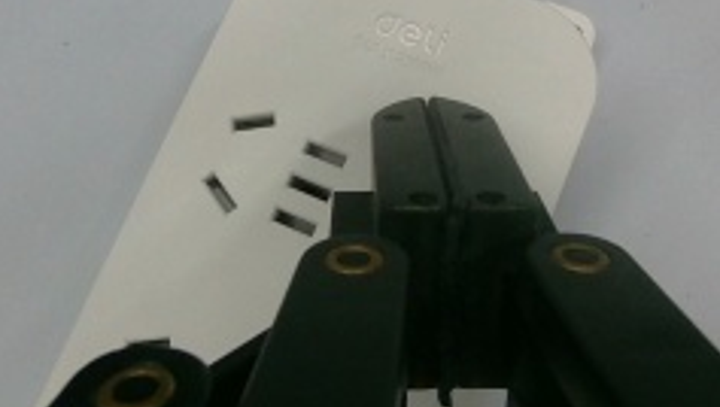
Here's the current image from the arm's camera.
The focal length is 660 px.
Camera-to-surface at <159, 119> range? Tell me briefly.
Its depth is about 156 millimetres.
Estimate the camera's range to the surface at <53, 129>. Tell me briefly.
It's roughly 160 millimetres from the lens.
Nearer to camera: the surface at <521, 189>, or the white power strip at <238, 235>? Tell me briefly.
The nearer one is the surface at <521, 189>.
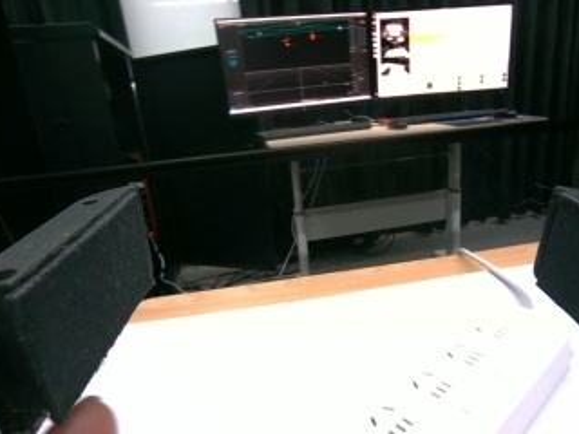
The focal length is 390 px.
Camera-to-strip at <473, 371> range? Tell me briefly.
Its depth is about 261 millimetres.
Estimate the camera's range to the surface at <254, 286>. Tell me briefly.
It's roughly 529 millimetres from the lens.
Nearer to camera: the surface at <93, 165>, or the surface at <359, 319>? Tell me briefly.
The nearer one is the surface at <359, 319>.
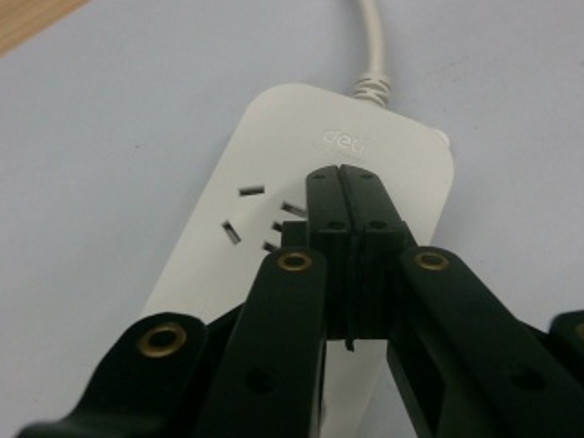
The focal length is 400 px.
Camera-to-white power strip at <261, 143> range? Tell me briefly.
Its depth is about 128 millimetres.
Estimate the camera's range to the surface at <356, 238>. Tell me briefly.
It's roughly 81 millimetres from the lens.
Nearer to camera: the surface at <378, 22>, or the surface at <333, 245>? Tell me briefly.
The nearer one is the surface at <333, 245>.
